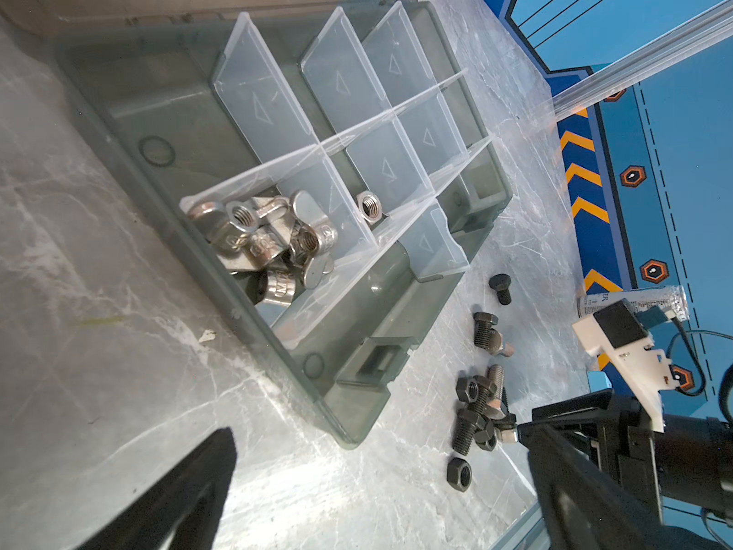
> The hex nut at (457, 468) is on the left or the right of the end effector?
Right.
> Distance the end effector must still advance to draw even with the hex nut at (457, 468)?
102mm.
